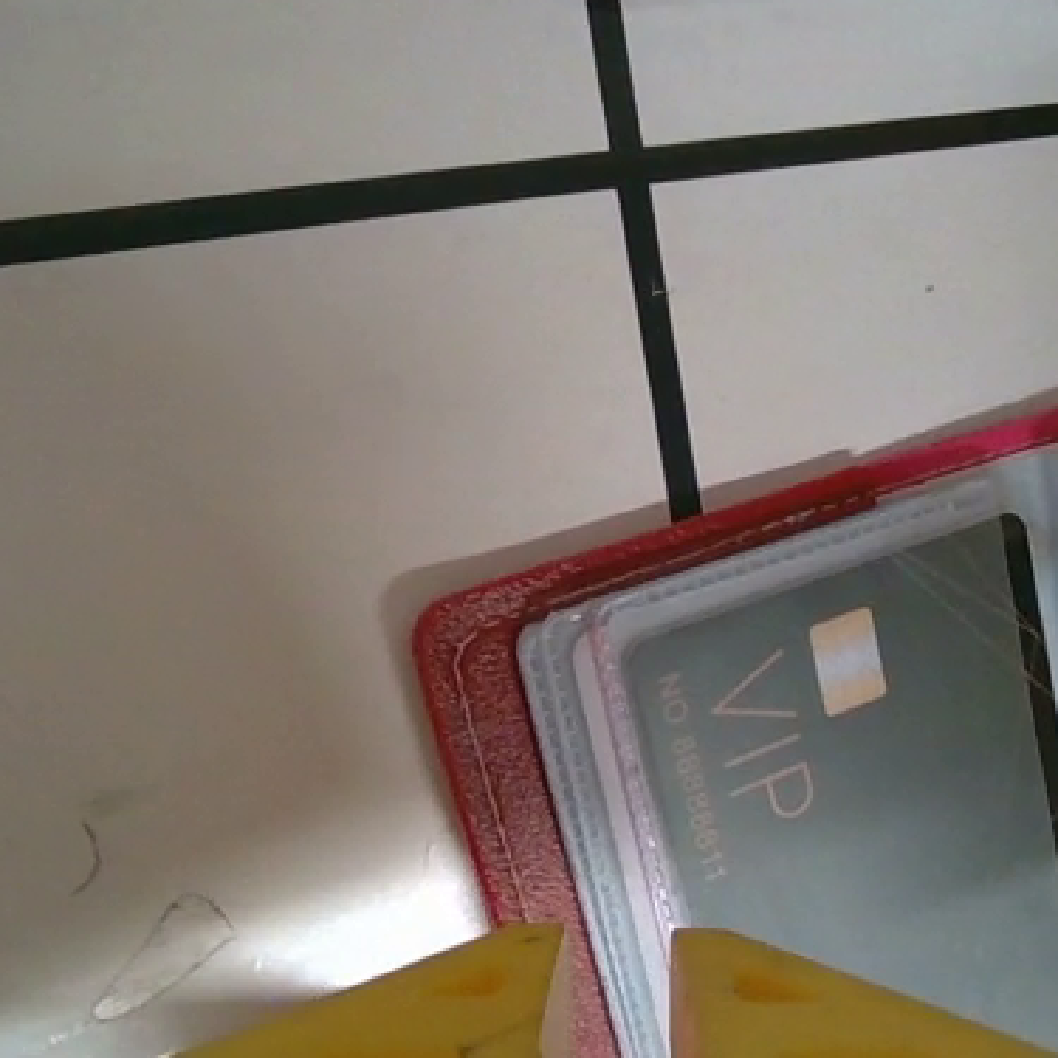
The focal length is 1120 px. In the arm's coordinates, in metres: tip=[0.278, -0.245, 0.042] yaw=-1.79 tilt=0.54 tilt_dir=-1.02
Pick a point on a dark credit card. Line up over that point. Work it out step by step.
Dark credit card: at (850, 734)
Where the gripper would land: (512, 868)
Offset right in the image ≈ 0.041 m
Offset up in the image ≈ 0.011 m
Image right, in the arm's axes = (cos(yaw), sin(yaw)) = (cos(-1.79), sin(-1.79)) = (-0.217, -0.976)
Image up, in the arm's axes = (-sin(yaw), cos(yaw)) = (0.976, -0.217)
Move = offset right × image right + offset up × image up = 0.041 × (-0.217, -0.976) + 0.011 × (0.976, -0.217) = (0.002, -0.042) m
Target = tip + move = (0.278, -0.245) + (0.002, -0.042) = (0.280, -0.287) m
Distance to move = √(0.002² + (-0.042)²) = 0.042 m
Lined up before moving (within 0.02 m)? 0.042 ≥ 0.02, so no
